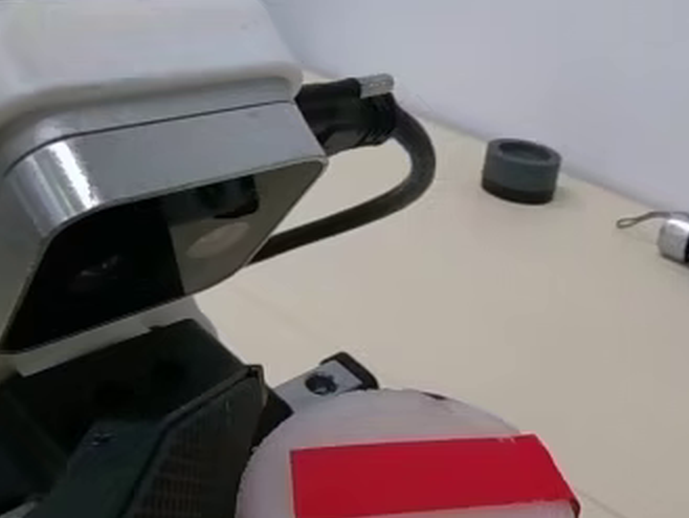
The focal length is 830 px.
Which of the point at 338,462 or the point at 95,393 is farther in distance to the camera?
the point at 95,393

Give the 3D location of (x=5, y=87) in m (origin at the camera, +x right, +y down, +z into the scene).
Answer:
(-0.039, -0.020, 0.104)

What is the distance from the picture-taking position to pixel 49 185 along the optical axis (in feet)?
0.336

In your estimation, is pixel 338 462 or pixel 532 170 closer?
pixel 338 462

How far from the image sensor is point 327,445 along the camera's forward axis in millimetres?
101

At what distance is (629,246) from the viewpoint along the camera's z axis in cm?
62.4

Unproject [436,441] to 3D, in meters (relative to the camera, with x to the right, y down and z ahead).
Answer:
(0.012, 0.023, 0.102)

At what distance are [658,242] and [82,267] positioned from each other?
1.871ft

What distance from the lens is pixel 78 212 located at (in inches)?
3.99

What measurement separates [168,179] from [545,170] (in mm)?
593

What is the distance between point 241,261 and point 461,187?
1.833ft

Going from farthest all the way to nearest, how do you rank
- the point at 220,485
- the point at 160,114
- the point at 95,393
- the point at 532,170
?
the point at 532,170 > the point at 95,393 > the point at 160,114 > the point at 220,485

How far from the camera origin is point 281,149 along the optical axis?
119 millimetres

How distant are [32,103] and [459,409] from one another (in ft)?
0.211

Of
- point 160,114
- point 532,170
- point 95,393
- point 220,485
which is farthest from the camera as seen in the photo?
point 532,170

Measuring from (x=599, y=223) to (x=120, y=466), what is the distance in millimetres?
634

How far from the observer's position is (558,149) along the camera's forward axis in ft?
2.456

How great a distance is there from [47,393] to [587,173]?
655 mm

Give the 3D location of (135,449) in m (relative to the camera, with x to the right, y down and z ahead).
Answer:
(-0.019, 0.017, 0.077)

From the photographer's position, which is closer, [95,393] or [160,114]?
[160,114]

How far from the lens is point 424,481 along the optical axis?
0.097 meters

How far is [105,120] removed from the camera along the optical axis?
0.355 ft

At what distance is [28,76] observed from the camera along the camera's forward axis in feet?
0.343
